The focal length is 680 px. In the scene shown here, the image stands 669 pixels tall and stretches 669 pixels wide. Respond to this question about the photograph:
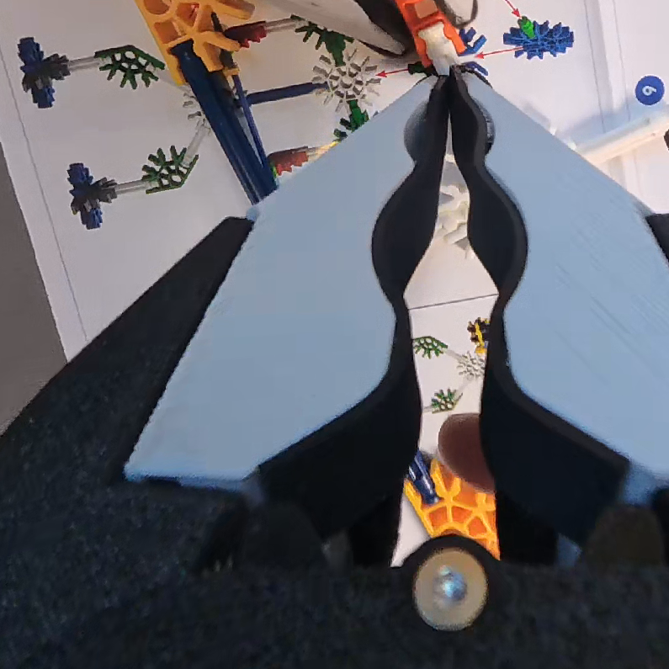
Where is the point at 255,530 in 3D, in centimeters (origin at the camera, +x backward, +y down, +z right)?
(-6.7, 1.6, -0.6)

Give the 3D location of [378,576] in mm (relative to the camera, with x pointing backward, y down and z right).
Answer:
(-60, 18, 4)

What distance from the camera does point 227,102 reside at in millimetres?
158

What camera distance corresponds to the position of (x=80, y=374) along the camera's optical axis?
0.082 metres

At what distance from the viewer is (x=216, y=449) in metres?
0.074

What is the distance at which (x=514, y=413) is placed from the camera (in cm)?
7.3

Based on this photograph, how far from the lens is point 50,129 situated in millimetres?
172

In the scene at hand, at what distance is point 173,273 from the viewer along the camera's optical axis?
91 mm

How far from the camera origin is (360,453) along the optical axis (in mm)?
75

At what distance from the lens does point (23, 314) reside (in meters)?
0.195

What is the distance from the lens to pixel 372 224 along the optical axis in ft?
0.306

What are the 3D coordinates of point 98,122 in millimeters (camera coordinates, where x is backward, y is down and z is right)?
(-169, -52, -56)
